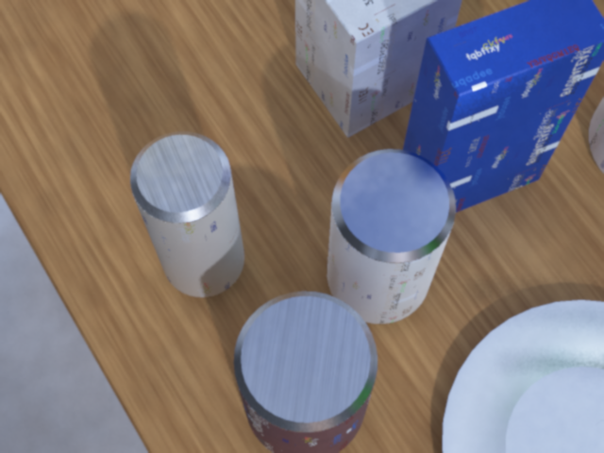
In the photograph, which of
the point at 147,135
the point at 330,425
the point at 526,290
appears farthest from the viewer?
the point at 147,135

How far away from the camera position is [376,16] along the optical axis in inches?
21.92

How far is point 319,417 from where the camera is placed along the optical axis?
1.571 ft

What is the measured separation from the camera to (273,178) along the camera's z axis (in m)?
0.649

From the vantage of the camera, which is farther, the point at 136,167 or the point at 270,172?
the point at 270,172

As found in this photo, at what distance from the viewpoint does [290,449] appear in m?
0.537

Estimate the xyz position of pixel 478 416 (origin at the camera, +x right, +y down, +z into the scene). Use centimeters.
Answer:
(10.6, 11.4, 57.8)

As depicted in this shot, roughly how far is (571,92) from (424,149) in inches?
3.47

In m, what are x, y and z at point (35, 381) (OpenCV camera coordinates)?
(-0.392, 0.228, 1.414)

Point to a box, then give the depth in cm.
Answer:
(503, 93), 49.4 cm

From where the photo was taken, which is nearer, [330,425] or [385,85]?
[330,425]

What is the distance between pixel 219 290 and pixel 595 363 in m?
0.239

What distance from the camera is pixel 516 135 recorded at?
55.6cm

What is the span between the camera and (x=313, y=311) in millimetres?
499

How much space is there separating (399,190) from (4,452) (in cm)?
104.4

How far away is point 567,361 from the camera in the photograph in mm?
596

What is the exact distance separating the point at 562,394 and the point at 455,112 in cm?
20.6

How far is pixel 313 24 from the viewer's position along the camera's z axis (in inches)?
23.67
